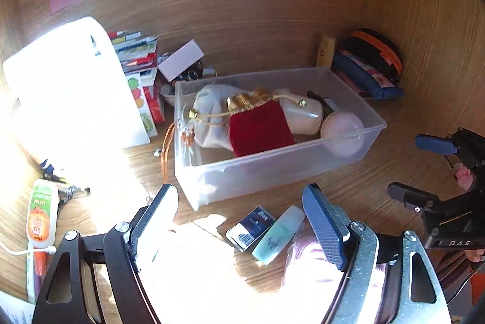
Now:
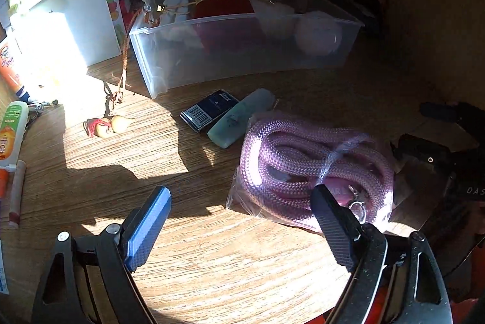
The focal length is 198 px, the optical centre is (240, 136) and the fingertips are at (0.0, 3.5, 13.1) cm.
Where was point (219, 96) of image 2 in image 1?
[258, 214]
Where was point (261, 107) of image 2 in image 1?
[295, 226]
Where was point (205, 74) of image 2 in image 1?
[243, 191]
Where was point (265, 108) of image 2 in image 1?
[299, 227]
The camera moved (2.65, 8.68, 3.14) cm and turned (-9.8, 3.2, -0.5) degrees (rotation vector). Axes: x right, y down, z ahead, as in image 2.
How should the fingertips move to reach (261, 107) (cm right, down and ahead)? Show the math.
Match in image 1: (295, 226)
Lens distortion: too large to triangulate
Estimated depth ≈ 16.8 cm
Right of the camera = (x − centre x) × depth ÷ focal length = (261 − 240) × 16.8 ÷ 198 = 1.8 cm
Down from the camera = (y − centre y) × depth ÷ focal length = (107 − 136) × 16.8 ÷ 198 = -2.5 cm
From the fingertips = (right, down, depth) − fingertips = (1.8, -2.5, 16.8) − (0.0, 3.5, 13.1) = (1.8, -6.0, 3.7) cm
Between the fingers? no
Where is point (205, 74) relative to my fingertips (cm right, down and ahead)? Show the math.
Match in image 1: (243, 191)
Lens distortion: small
With the camera's turn undone = (243, 191) rotated by (9.8, -3.2, 0.5) degrees = (232, 156)
Shift in y = 156 − 74 = 82 px
Pixels from centre = 156 − 136 = 20 px
Depth = (focal length × move down − pixels from centre × move ahead) ÷ shift = (198 × 8.68 − 20 × 3.14) ÷ 82 = (1718.64 − 62.8) ÷ 82 = 1655.84 ÷ 82 = 20.2 cm
Right of the camera ≈ -3.7 cm
Down from the camera ≈ -6.5 cm
From the fingertips = (right, down, depth) − fingertips = (-3.7, -6.5, 20.2) − (0.0, 3.5, 13.1) = (-3.7, -10.0, 7.1) cm
Between the fingers? no
